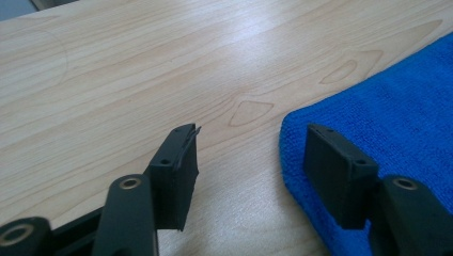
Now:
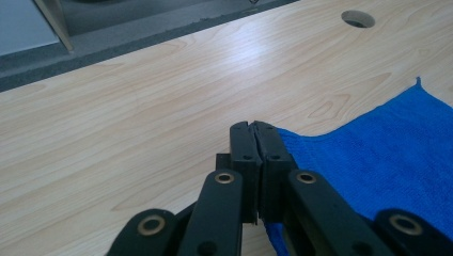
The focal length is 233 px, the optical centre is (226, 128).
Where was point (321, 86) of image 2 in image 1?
[338, 40]
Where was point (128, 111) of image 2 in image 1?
[51, 78]
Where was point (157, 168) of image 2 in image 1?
[76, 162]
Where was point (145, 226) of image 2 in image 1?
on the gripper
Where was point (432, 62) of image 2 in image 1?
out of view
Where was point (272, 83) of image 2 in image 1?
[267, 37]
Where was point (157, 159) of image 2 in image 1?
[79, 149]
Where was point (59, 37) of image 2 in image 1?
hidden
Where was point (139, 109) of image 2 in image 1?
[67, 75]
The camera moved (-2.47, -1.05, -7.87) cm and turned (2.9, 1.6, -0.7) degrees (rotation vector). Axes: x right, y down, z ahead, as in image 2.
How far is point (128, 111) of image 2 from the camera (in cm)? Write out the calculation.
In image 1: (51, 78)
Lens distortion: small
Without the rotation = (51, 78) rotated by (-2.9, -1.6, 0.7) degrees = (43, 87)
Shift in x = 43 - 128 = -85 px
Pixels from centre = 43 - 226 = -183 px
Depth = (focal length * move right - pixels from centre * move ahead) / shift = (233 * (-2.47) - (-183) * (-7.87)) / (-85) = (-575.51 - 1440.21) / (-85) = -2015.72 / (-85) = 23.7 cm
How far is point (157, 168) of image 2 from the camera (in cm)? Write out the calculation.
In image 1: (76, 162)
Lens distortion: small
Without the rotation = (76, 162) rotated by (-2.9, -1.6, 0.7) degrees = (65, 173)
Shift in x = 65 - 157 = -92 px
Pixels from centre = 65 - 226 = -161 px
Depth = (focal length * move right - pixels from centre * move ahead) / shift = (233 * (-2.47) - (-161) * (-7.87)) / (-92) = (-575.51 - 1267.07) / (-92) = -1842.58 / (-92) = 20.0 cm
